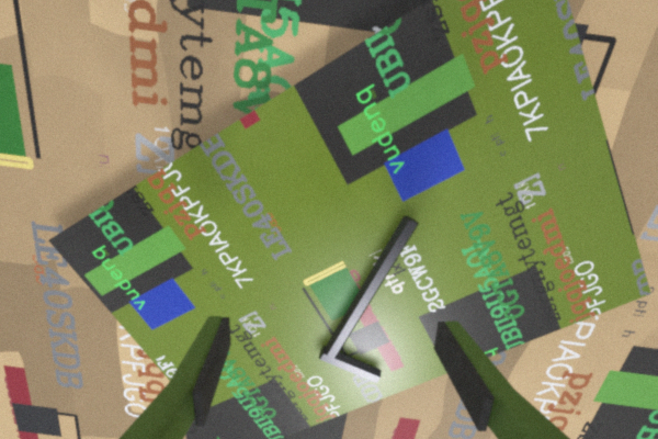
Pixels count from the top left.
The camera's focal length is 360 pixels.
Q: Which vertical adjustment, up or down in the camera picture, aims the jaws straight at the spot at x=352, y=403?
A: Down.
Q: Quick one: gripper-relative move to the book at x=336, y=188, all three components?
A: Right: 0.1 inches / up: 1.5 inches / forward: 1.5 inches.
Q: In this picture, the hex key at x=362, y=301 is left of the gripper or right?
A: Right.
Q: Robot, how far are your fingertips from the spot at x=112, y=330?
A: About 4.8 inches.
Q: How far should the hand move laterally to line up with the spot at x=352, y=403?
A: Right: 0.5 inches.
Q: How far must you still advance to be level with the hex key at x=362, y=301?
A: About 1.3 inches.
